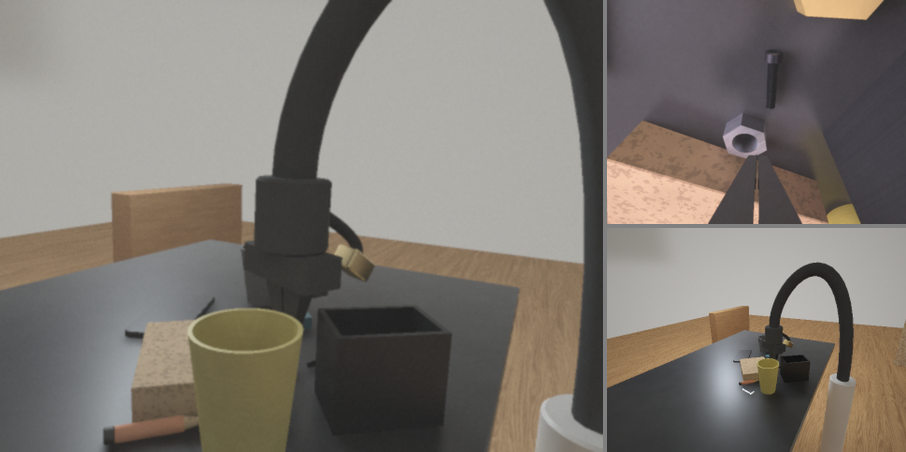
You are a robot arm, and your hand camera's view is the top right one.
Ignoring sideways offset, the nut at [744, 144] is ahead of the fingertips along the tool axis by 0.018 m.
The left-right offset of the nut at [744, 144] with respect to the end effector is 0.010 m left.
